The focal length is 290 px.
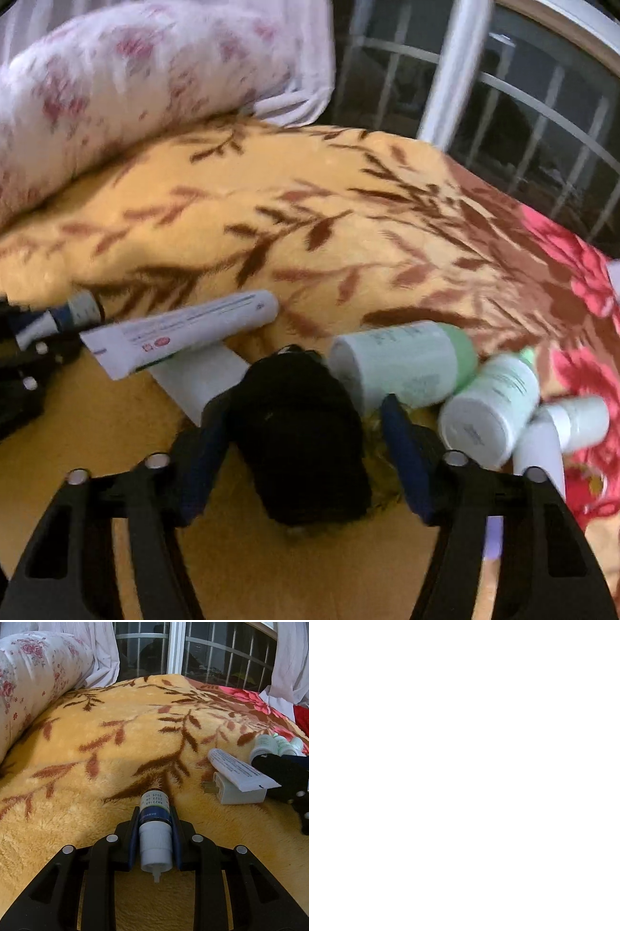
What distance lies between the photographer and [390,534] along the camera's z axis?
0.102 meters

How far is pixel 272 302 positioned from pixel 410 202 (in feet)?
0.781

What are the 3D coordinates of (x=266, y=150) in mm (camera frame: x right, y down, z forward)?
(-63, -232, 376)

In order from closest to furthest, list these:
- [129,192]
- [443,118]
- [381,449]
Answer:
[381,449] → [129,192] → [443,118]

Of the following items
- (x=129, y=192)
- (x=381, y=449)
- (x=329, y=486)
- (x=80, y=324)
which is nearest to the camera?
(x=329, y=486)

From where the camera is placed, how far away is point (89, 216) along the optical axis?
230 millimetres

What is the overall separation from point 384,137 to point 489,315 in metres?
0.365

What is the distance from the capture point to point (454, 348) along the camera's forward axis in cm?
14.2

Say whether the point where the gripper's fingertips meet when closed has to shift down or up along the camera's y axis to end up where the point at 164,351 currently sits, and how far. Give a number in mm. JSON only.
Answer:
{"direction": "up", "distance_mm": 28}

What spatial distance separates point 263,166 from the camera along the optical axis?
0.332 m

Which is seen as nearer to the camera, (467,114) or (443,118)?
(443,118)

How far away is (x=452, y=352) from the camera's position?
14.0 centimetres

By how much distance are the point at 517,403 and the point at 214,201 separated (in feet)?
0.929

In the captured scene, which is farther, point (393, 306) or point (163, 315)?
point (393, 306)

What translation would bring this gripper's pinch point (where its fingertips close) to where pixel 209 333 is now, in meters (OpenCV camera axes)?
(-0.050, -0.034, 0.012)

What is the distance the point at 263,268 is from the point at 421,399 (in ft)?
0.455

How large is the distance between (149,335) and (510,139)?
675 mm

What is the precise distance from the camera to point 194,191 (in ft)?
0.863

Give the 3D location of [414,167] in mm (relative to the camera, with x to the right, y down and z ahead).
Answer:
(161, -223, 395)

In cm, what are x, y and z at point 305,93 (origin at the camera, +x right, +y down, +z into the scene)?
(-0.7, -42.4, 46.0)

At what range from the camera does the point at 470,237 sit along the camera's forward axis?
0.998ft

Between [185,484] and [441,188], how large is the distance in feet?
1.429

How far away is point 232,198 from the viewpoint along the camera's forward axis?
26.1 centimetres

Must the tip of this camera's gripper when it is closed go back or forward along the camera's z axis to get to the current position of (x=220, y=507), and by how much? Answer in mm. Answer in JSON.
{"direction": "back", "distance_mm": 30}

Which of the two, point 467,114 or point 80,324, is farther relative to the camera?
point 467,114

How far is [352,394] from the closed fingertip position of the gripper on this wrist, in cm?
2.1

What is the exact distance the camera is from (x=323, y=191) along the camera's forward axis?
0.300m
